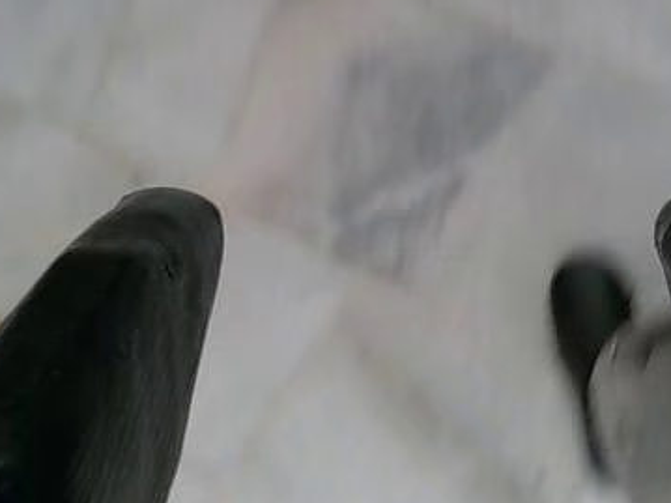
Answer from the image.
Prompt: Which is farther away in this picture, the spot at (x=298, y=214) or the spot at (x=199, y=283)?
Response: the spot at (x=298, y=214)

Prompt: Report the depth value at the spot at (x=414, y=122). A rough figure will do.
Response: about 66 centimeters

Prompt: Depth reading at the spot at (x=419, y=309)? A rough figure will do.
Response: about 66 centimeters

